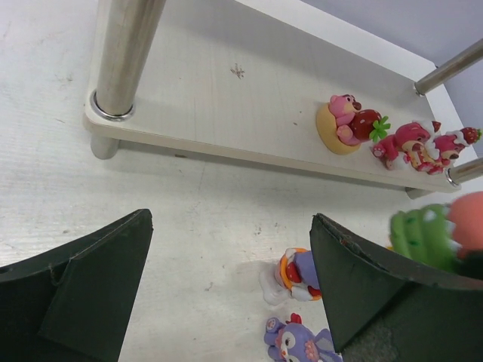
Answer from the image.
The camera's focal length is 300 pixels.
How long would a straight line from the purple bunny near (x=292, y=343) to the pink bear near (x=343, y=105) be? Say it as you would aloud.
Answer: Twenty-three centimetres
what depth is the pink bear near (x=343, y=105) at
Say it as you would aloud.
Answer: Thirty-one centimetres
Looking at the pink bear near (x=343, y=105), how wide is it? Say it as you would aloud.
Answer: Three centimetres
